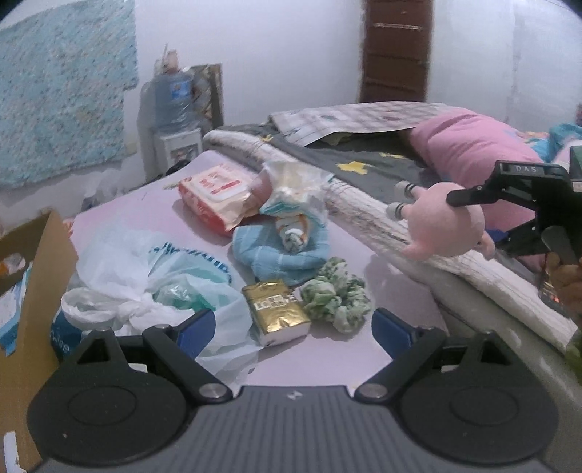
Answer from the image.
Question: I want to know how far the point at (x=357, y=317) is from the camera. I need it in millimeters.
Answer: I'd estimate 295 mm.

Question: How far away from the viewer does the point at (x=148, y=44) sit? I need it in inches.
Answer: Estimated at 47.6 in.

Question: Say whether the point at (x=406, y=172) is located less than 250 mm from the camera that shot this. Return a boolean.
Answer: false

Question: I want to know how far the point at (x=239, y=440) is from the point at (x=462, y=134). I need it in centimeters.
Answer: Somewhere around 62.6 cm.

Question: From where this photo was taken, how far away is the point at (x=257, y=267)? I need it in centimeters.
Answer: 33.2 cm or so.

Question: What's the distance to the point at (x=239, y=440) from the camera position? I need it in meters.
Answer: I'd say 0.044 m.

